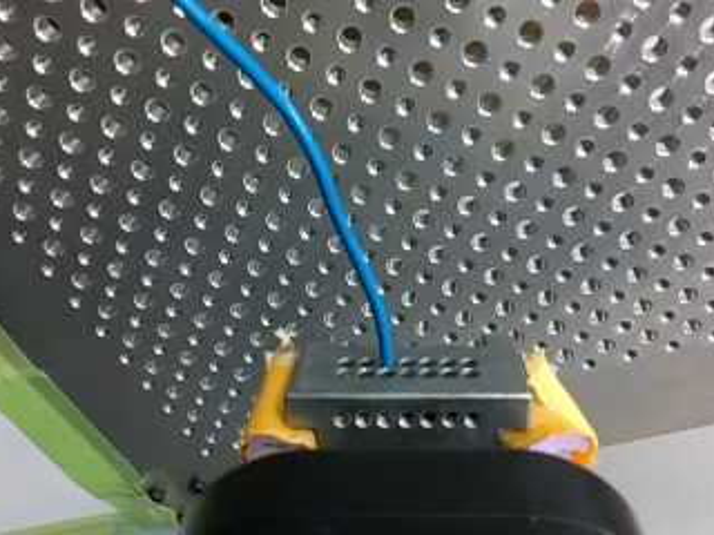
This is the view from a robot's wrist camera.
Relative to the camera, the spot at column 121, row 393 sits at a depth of 36.8 cm.
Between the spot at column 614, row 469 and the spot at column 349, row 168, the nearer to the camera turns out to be the spot at column 349, row 168.
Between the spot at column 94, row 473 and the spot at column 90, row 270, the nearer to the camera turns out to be the spot at column 90, row 270.
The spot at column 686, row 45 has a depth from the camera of 23.5 cm.
